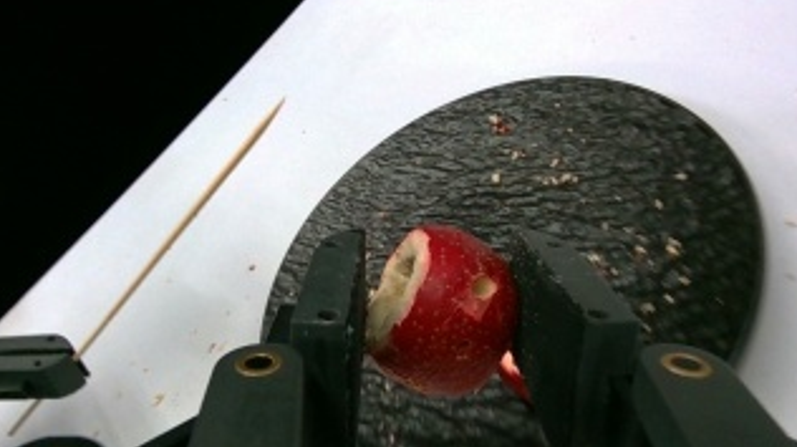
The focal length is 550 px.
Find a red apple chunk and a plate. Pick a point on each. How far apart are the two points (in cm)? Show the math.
Red apple chunk: pixel (442, 309), depth: about 8.8 cm
Plate: pixel (616, 178), depth: about 21.9 cm
Offset in the image plane: about 8.9 cm
Depth offset = 21.9 - 8.8 = 13.1 cm
Straight-line distance = sqrt(offset in the image plane^2 + depth offset^2) = sqrt(8.9^2 + 13.1^2) = 15.8 cm
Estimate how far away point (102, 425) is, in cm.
32.8
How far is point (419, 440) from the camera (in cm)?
19.7
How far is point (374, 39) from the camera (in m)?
0.443
